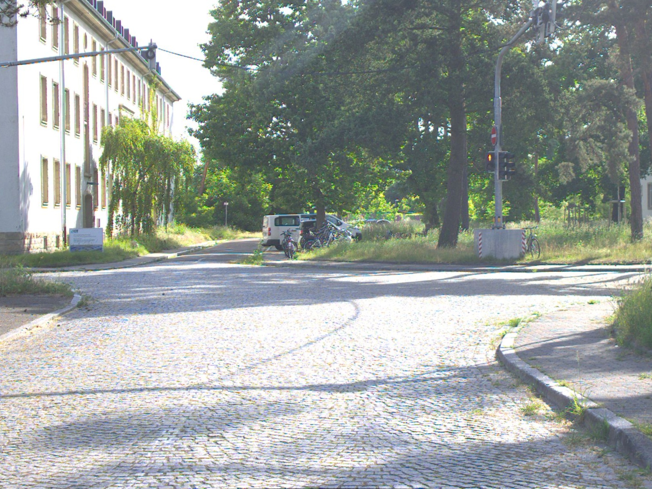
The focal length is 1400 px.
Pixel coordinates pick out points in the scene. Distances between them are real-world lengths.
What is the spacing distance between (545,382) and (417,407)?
5.81ft

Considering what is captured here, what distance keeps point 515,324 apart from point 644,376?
7952 millimetres

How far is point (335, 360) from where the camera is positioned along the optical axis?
49.1 ft

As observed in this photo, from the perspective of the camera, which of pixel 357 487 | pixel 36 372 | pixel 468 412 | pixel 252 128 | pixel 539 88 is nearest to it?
pixel 357 487

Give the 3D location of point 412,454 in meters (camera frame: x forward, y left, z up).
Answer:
(9.17, -0.57, -1.37)

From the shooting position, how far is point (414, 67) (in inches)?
1893

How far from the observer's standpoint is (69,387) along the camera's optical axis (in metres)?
12.6

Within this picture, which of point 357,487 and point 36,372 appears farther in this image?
point 36,372

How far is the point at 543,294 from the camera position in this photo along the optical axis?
27.2 meters

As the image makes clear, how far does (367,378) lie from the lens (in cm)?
1328

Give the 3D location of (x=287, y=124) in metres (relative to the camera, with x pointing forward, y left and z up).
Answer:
(61.12, 1.71, 5.20)

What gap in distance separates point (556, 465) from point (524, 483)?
813 mm

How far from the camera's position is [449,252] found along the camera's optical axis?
45436mm

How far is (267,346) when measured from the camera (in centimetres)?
1632

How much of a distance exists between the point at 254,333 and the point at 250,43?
148 feet

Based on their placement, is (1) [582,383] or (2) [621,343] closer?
(1) [582,383]

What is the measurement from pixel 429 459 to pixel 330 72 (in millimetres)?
52249

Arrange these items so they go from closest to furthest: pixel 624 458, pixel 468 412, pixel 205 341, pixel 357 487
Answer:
pixel 357 487 → pixel 624 458 → pixel 468 412 → pixel 205 341

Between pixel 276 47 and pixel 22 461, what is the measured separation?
5654cm

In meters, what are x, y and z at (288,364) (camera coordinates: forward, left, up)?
(14.52, 0.39, -1.24)

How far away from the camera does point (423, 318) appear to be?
2100cm

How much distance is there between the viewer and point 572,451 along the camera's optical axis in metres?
9.36

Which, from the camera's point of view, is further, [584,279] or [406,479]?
[584,279]
